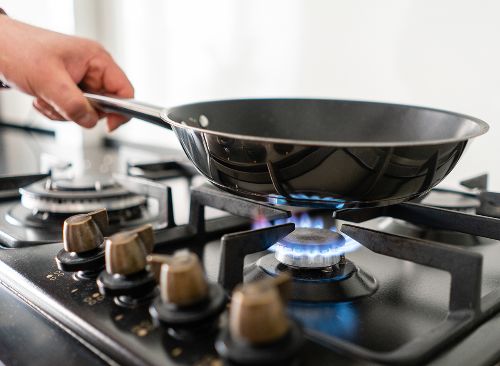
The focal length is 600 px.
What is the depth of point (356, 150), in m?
0.381
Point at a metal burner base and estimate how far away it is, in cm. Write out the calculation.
Pixel: (318, 280)
Endpoints: (244, 270), (376, 289)
Size in pixels = sqrt((376 - 244)**2 + (289 - 270)**2) = 133 px
Actual size ~ 10.1 cm
Depth = focal length * actual size / size in pixels = 600 * 10.1 / 133 = 45.6 cm
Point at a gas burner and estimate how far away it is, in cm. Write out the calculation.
Pixel: (314, 267)
Endpoints: (245, 266), (375, 280)
Size in pixels = sqrt((375 - 245)**2 + (280 - 266)**2) = 131 px
Actual size ~ 10.1 cm
Depth = focal length * actual size / size in pixels = 600 * 10.1 / 131 = 46.3 cm
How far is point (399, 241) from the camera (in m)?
0.418
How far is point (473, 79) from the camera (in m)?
0.662
